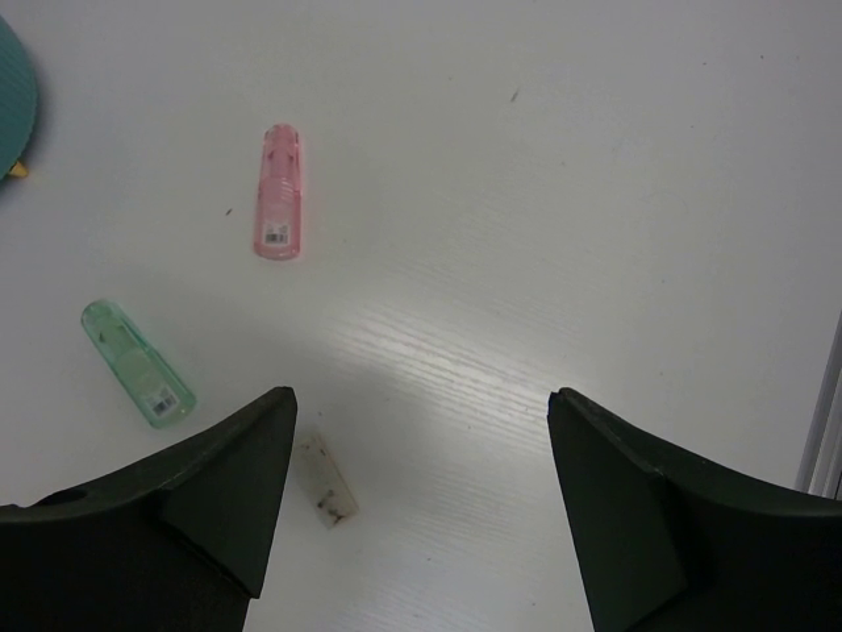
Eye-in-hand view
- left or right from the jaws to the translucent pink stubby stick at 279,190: left
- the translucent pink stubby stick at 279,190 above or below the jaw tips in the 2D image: above
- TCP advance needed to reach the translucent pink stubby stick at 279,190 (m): 0.19
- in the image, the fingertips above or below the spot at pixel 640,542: above
